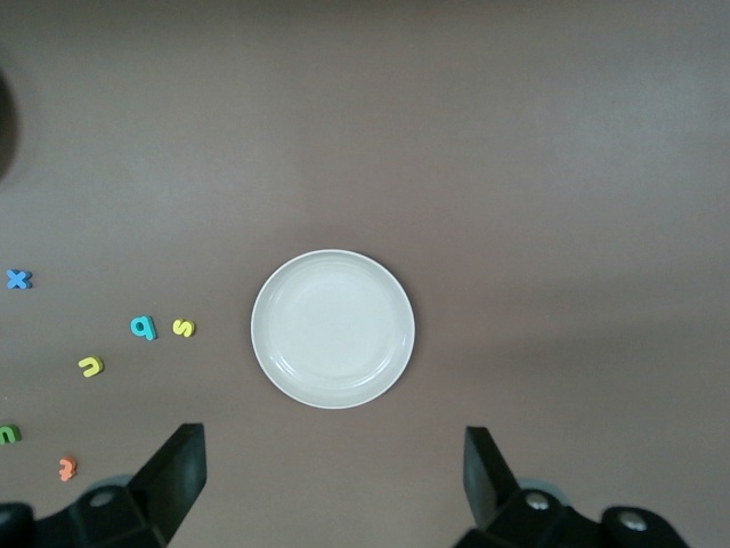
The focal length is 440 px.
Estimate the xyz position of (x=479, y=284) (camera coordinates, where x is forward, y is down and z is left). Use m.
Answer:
(0.546, 0.011, -0.138)

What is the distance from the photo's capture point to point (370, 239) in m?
0.54

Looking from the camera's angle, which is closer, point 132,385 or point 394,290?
point 394,290

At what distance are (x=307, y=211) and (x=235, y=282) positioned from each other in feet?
0.42

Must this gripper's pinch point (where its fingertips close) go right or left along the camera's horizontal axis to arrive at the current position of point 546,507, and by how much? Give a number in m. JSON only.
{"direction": "right", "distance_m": 0.052}

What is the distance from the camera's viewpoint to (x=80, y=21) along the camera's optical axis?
51.8cm

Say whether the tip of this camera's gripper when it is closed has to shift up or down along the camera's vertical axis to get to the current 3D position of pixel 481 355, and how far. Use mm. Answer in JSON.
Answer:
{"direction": "down", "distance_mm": 41}

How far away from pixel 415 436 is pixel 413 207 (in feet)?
0.97

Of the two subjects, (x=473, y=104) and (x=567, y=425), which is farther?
(x=567, y=425)

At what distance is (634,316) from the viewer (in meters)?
0.55

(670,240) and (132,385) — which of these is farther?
(132,385)

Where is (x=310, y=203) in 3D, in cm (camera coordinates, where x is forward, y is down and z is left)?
(53.9, -8.8, 7.0)

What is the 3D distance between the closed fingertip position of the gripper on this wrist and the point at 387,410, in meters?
0.43

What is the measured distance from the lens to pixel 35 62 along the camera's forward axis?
0.53m

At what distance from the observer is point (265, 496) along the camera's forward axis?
59.5cm

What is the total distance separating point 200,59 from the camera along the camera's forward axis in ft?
1.71

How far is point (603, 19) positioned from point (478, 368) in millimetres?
435

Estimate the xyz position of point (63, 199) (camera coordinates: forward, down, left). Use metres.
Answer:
(0.548, -0.096, 0.382)

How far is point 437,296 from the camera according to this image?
550 millimetres

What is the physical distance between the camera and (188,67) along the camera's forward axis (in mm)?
521

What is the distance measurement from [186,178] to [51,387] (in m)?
0.34

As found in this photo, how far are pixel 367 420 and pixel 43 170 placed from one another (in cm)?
51.5

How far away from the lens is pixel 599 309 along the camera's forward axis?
546 millimetres

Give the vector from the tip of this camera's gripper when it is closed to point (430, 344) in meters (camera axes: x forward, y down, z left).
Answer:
(0.395, 0.027, -0.090)

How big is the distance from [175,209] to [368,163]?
246 mm
